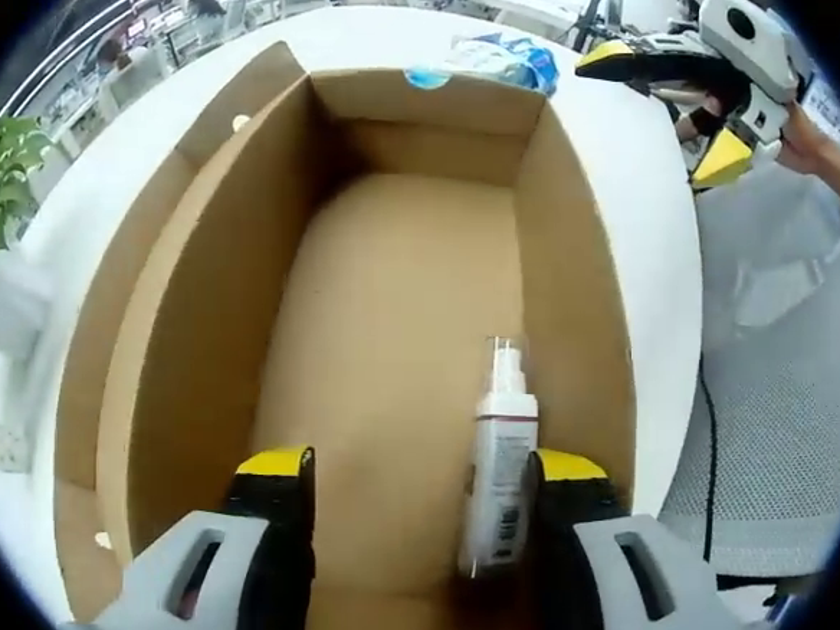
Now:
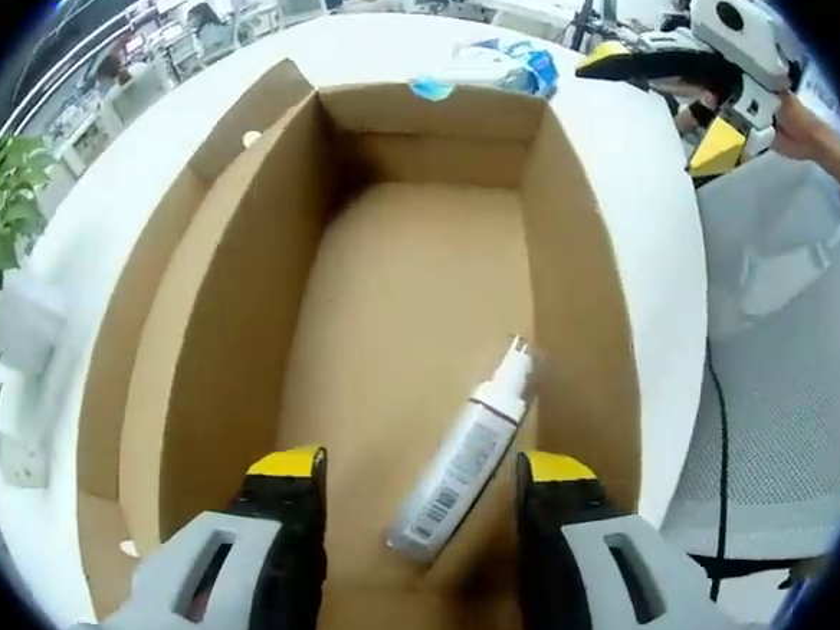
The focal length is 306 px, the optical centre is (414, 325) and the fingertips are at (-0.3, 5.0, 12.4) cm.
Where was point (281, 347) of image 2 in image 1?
[261, 339]
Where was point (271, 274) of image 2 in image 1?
[252, 262]
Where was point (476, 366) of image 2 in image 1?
[466, 366]
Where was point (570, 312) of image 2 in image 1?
[562, 314]
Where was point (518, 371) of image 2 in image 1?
[512, 367]
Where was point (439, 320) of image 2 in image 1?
[426, 316]
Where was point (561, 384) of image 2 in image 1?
[552, 388]
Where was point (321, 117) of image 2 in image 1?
[312, 102]
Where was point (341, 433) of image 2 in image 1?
[324, 430]
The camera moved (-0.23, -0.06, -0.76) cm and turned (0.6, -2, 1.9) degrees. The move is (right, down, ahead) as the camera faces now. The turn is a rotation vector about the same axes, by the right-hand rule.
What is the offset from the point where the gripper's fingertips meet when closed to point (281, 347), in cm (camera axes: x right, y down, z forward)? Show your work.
Match in image 1: (261, 339)
Lens distortion: small
Without the rotation = (261, 339) rotated by (-0.6, 2, -1.9) degrees = (275, 347)
Disparity in x = 275 − 281 = -6 px, too small to triangulate
Estimated depth ≈ 16.2 cm
Right of the camera ≈ -7.6 cm
Down from the camera ≈ 1.3 cm
From the fingertips = (right, down, depth) − fingertips = (-7.6, 1.3, 16.2) − (-0.3, 5.0, 12.4) = (-7.3, -3.7, 3.8) cm
Is that point where the fingertips would close? no
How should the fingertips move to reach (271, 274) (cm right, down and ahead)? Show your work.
Match in image 1: (252, 262)
Lens distortion: too large to triangulate
Estimated depth ≈ 14.5 cm
Right of the camera ≈ -7.4 cm
Down from the camera ≈ -2.7 cm
From the fingertips = (right, down, depth) − fingertips = (-7.4, -2.7, 14.5) − (-0.3, 5.0, 12.4) = (-7.1, -7.7, 2.1) cm
Is that point where the fingertips would close? no
